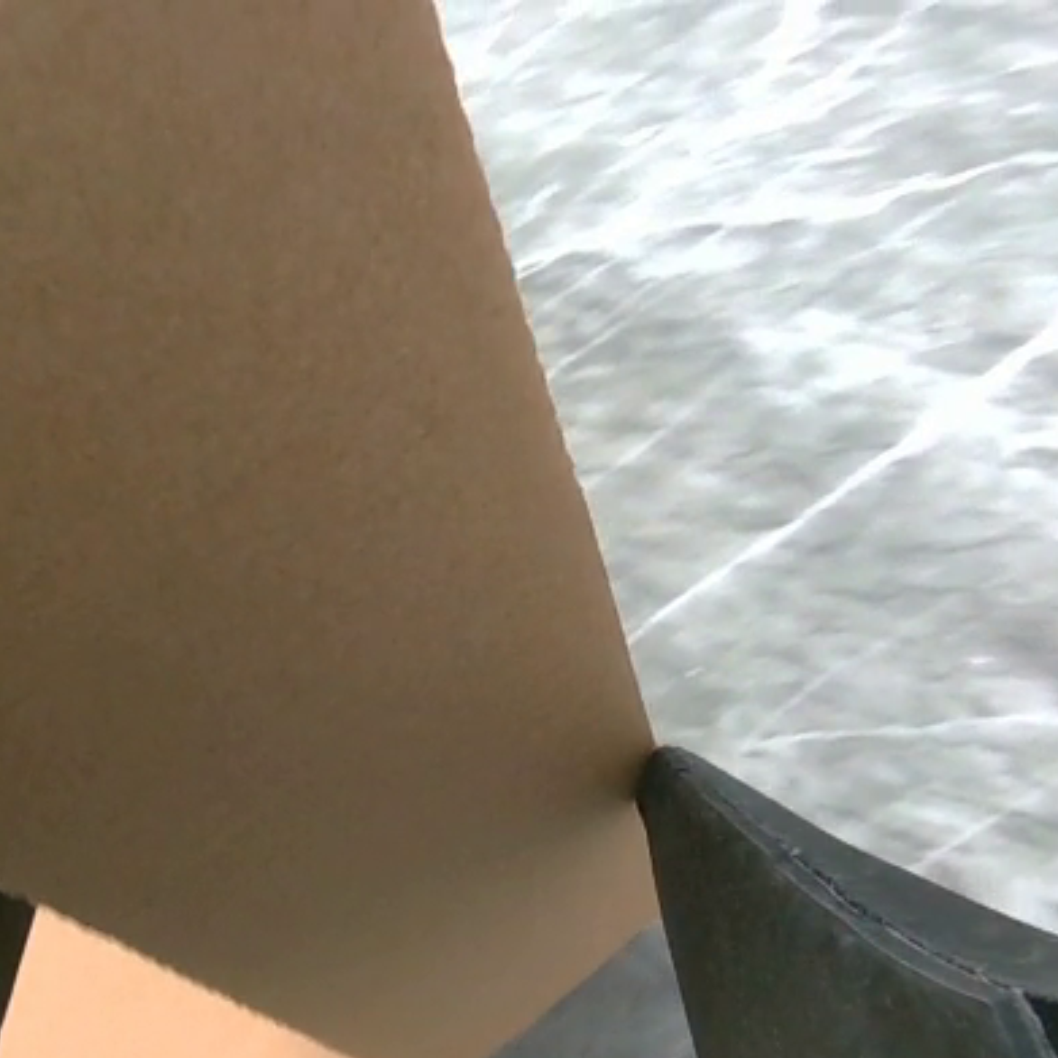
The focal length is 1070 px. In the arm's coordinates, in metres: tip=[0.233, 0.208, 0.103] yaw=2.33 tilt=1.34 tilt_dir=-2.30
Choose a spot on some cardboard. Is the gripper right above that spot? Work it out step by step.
Cardboard: pixel (25, 431)
Going straight down, the gripper lands at: (502, 910)
Offset right in the picture ≈ 0.014 m (measured parallel to the ground, though from here the point appears left of the landing spot)
Offset up in the picture ≈ -0.007 m (measured parallel to the ground, though from here the point appears above the landing spot)
Picture right, in the arm's axes = (cos(yaw), sin(yaw)) = (cos(2.33), sin(2.33)) = (-0.688, 0.725)
Picture up, in the arm's axes = (-sin(yaw), cos(yaw)) = (-0.725, -0.688)
Move = offset right × picture right + offset up × picture up = 0.014 × (-0.688, 0.725) + (-0.007) × (-0.725, -0.688) = (-0.005, 0.015) m
New position = tip + move = (0.233, 0.208) + (-0.005, 0.015) = (0.228, 0.223) m
Distance to move = √((-0.005)² + 0.015²) = 0.016 m
Lined up (within 0.02 m)? 0.016 < 0.02, so yes
